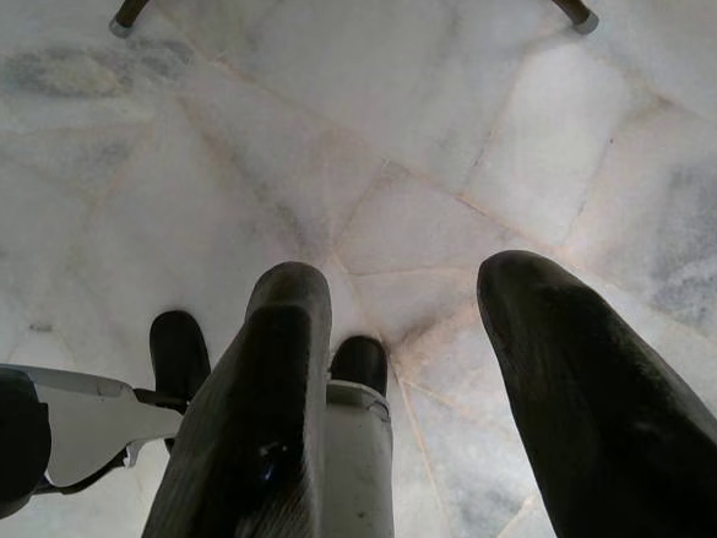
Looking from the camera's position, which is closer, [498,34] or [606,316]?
[606,316]

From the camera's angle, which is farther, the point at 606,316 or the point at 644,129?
the point at 644,129

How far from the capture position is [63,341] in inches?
26.10

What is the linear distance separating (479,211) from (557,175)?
4.45 inches

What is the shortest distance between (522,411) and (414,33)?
0.677 meters

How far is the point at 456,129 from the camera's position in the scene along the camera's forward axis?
0.656 metres

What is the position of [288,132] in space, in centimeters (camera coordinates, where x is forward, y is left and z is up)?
(66.2, 9.5, 18.4)

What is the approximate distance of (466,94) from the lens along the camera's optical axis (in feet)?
2.157

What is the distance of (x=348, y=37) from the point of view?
66.3cm

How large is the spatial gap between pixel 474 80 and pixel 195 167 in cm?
39.5

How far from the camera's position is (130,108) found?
2.200 feet

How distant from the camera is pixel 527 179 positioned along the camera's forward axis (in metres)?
0.652

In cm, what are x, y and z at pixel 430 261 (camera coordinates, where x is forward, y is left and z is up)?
(65.0, -9.4, 1.0)

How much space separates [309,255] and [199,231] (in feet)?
0.503

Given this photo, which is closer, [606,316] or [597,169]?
[606,316]

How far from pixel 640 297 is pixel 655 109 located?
0.250 metres

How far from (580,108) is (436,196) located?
0.740 feet

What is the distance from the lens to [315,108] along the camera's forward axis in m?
0.662

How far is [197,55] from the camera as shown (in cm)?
66.9

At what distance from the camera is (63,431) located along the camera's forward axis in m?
0.352

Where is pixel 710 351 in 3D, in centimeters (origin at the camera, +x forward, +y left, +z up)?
(64.3, -45.4, -10.6)
